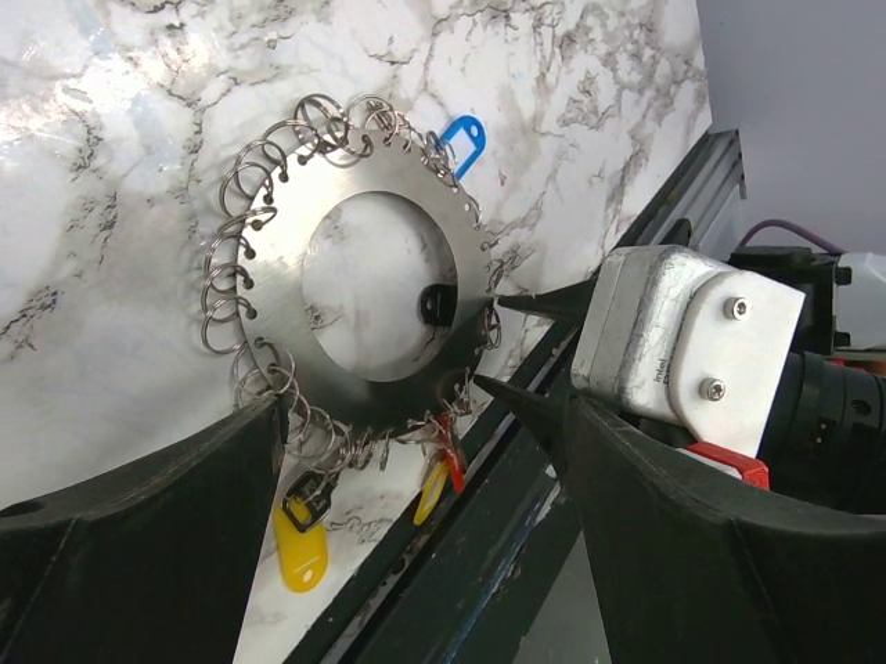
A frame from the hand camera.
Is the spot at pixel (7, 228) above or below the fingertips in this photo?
above
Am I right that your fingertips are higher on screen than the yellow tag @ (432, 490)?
yes
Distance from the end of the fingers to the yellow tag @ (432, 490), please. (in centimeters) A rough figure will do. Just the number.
16
